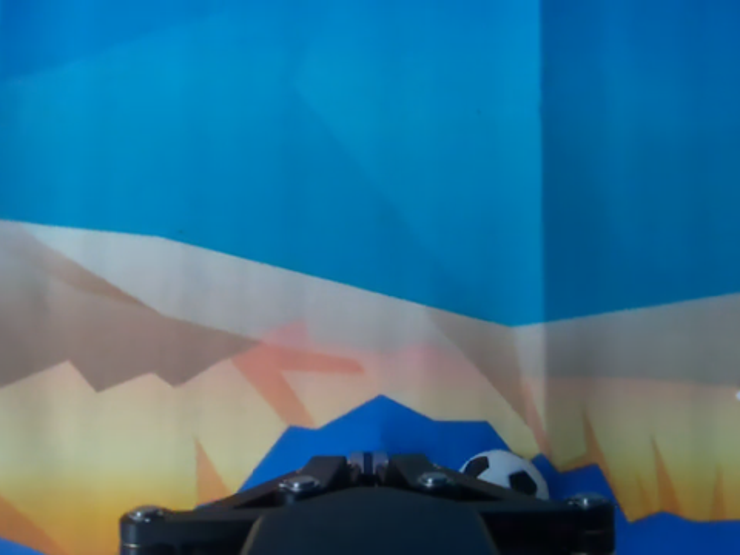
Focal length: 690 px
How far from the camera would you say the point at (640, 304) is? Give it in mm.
Its depth is about 274 millimetres.
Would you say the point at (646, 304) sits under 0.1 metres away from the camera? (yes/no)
No
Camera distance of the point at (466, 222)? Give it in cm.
The depth is 28.1 centimetres.
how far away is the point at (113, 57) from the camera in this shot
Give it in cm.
Maybe 29.3 centimetres.
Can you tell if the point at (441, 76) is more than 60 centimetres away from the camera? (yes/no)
No
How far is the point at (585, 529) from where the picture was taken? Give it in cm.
Depth: 11.7 centimetres.
